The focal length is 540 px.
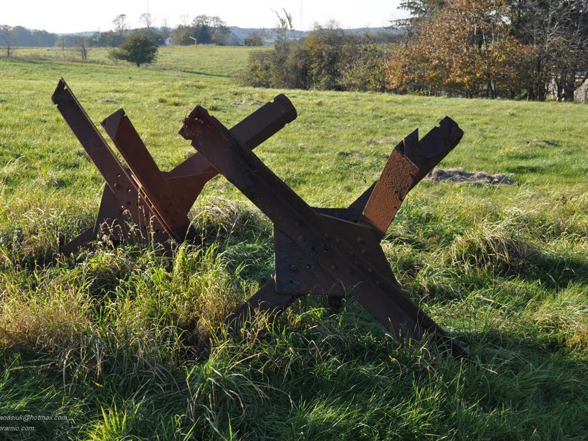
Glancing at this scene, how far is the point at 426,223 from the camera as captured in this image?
5.66m

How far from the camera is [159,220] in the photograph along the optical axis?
3.94 m

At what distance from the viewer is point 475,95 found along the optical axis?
3098 centimetres

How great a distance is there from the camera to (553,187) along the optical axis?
329 inches

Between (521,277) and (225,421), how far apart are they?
3104 mm

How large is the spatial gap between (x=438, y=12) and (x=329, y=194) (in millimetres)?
30651

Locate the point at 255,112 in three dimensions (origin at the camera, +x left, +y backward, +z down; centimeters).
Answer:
(25, -349, -70)

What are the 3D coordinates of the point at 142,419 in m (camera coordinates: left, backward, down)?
(0.76, -2.67, 1.00)

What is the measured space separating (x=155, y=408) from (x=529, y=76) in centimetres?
3111

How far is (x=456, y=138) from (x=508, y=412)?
155cm

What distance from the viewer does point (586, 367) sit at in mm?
3479

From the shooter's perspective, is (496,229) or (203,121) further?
(496,229)

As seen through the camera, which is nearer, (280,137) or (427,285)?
(427,285)

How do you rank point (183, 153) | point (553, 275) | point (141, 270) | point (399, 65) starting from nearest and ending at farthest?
point (141, 270), point (553, 275), point (183, 153), point (399, 65)

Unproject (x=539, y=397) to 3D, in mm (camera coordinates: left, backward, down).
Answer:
(-1444, -3184, 1039)

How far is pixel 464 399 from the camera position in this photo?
9.92 ft

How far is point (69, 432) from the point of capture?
2.64 metres

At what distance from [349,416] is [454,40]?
103ft

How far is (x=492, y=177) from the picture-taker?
8.86 meters

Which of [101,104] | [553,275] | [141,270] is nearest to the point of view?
[141,270]

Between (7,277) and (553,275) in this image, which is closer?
(7,277)

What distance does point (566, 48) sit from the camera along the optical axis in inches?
1131

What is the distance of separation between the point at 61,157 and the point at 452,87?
27.3m
